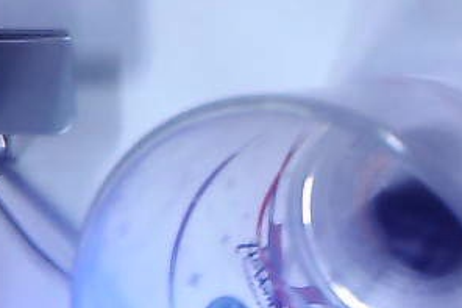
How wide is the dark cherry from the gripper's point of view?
About 3 cm.
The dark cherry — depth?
About 19 cm.
